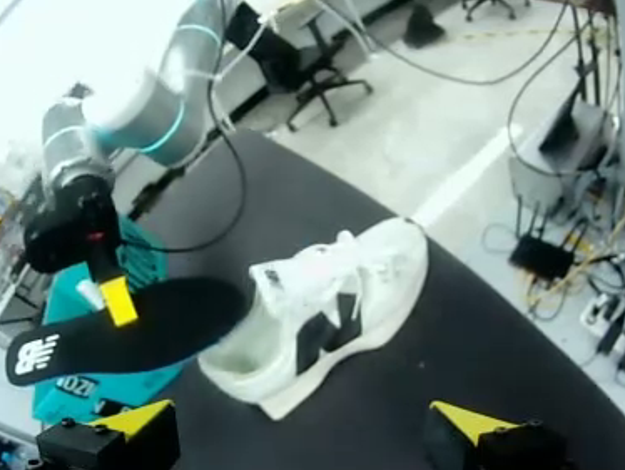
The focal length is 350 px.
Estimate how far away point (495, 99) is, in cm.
157.5
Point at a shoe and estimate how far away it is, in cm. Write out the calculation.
Location: (330, 305)
Opposite edges: (212, 382), (420, 231)
Size in the image = sqrt((420 - 212)^2 + (382 - 231)^2) = 257 px
True size: about 28.3 cm
Distance from the camera = focal length * true size / size in the image = 350 * 28.3 / 257 = 38.5 cm
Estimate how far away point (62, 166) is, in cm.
32.7
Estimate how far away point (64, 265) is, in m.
0.325
